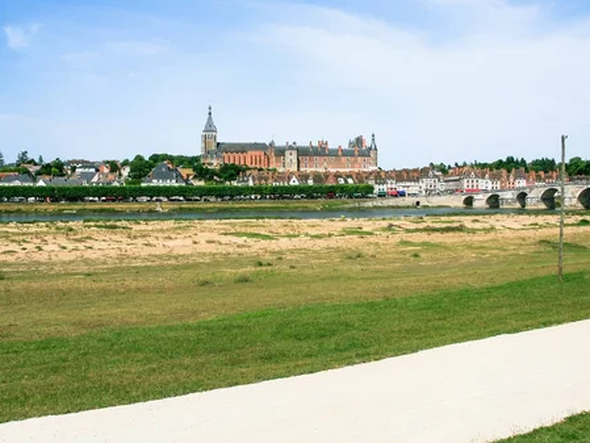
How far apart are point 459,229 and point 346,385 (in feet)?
157

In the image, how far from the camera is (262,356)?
11.3m

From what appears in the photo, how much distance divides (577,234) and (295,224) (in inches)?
924

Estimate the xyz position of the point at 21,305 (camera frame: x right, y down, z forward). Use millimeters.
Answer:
(-7070, 2177, 18791)

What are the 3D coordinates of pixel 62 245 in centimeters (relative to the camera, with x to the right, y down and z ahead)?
(-1272, 129, 3969)

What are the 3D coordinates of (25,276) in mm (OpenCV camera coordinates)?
(-9644, 1977, 26004)

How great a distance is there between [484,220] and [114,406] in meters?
68.5

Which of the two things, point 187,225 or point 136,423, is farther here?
point 187,225

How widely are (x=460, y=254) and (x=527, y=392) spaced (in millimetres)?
26600

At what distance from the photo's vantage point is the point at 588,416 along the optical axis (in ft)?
26.1

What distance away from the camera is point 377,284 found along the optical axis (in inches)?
858

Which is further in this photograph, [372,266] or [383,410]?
[372,266]

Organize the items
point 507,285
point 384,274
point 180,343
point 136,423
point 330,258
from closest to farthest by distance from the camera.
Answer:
point 136,423 < point 180,343 < point 507,285 < point 384,274 < point 330,258

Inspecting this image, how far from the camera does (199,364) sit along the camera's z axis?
1092 cm

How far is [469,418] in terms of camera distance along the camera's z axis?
26.1 ft

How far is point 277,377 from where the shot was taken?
32.2 feet

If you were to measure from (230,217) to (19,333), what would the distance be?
215 feet

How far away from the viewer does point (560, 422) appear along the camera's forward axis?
7.80 m

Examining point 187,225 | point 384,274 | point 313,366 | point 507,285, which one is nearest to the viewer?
point 313,366

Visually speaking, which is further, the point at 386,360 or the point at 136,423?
the point at 386,360

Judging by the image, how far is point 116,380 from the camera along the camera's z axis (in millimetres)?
10088

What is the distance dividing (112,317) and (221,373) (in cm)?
676

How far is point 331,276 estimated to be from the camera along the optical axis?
2491 centimetres
